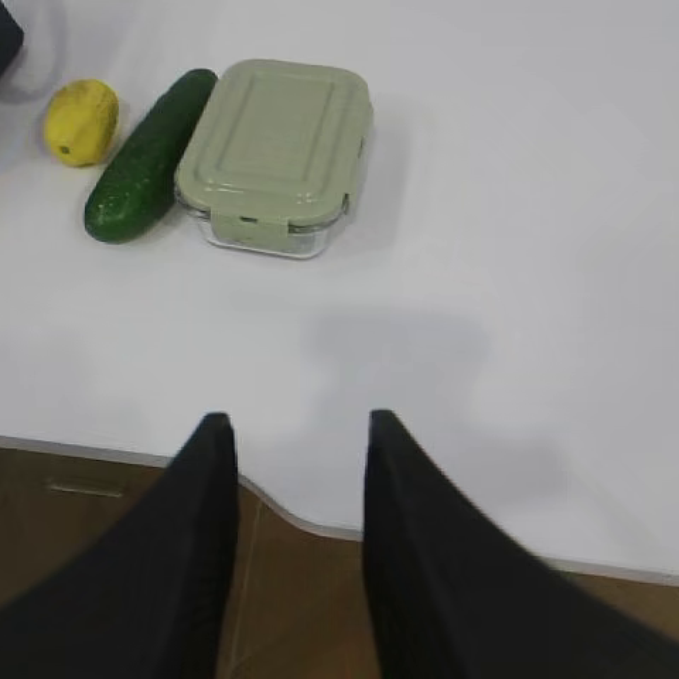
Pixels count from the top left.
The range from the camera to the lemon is 0.47 m.
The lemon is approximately 0.05 m in width.
